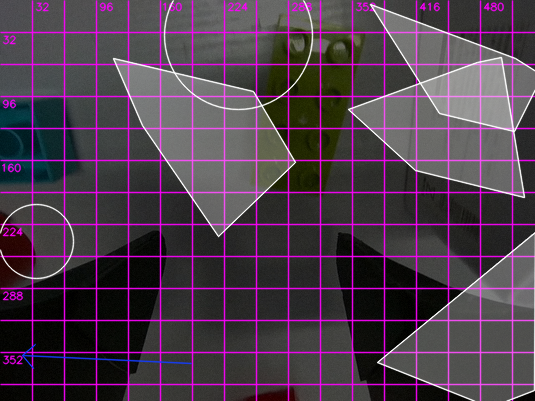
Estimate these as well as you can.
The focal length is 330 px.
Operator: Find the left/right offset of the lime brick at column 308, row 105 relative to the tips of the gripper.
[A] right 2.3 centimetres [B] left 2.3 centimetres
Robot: A
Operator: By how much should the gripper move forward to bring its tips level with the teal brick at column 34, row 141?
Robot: 1.8 centimetres
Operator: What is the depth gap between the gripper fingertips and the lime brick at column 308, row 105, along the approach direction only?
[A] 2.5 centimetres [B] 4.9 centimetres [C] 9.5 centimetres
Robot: A
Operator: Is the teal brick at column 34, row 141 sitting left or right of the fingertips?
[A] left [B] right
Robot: A
